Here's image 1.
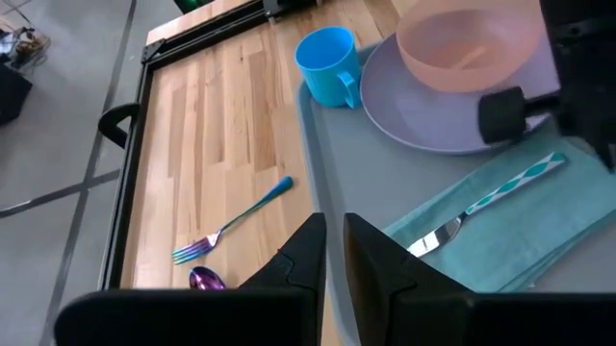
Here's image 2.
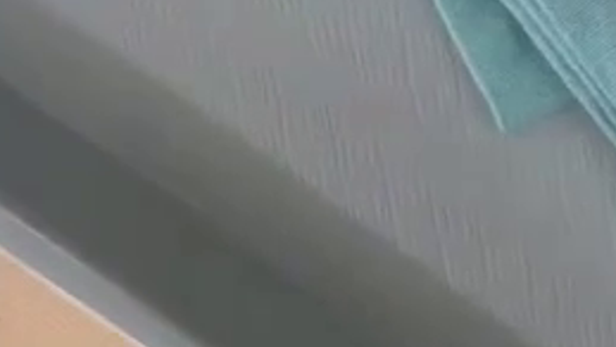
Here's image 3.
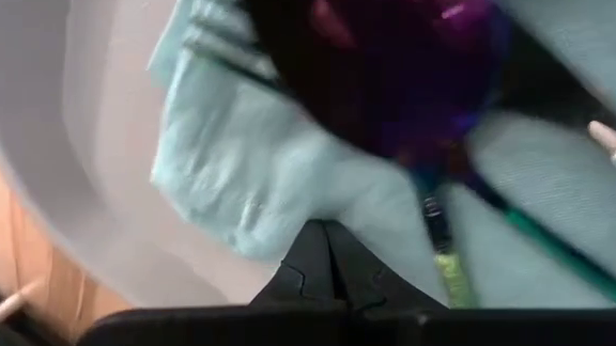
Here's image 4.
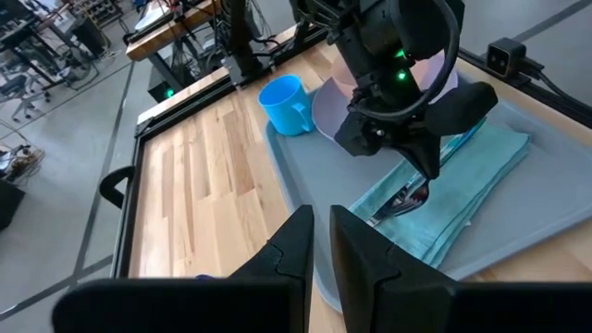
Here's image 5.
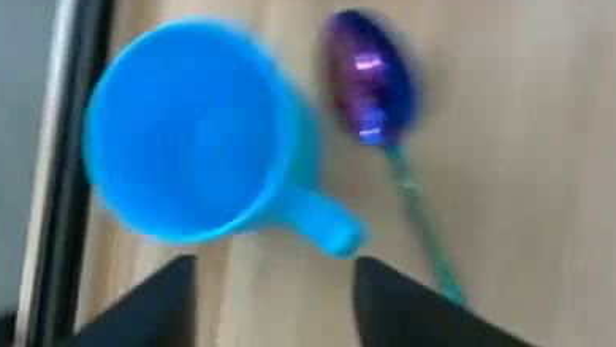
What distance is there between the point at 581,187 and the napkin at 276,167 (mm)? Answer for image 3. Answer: ~75 mm
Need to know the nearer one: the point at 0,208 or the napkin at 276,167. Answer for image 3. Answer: the napkin at 276,167
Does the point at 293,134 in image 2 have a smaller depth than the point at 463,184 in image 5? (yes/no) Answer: yes
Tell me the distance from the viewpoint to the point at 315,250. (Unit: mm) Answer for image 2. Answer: ~149 mm
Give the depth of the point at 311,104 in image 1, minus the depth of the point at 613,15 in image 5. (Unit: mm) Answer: 262 mm
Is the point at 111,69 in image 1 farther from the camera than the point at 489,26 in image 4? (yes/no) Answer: yes
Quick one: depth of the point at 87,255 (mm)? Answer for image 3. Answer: ~152 mm
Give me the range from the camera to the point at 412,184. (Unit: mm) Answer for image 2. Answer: ~146 mm
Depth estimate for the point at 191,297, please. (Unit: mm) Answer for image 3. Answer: ~153 mm
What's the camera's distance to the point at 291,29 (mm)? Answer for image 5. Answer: ~278 mm
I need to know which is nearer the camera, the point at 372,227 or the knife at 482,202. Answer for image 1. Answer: the point at 372,227
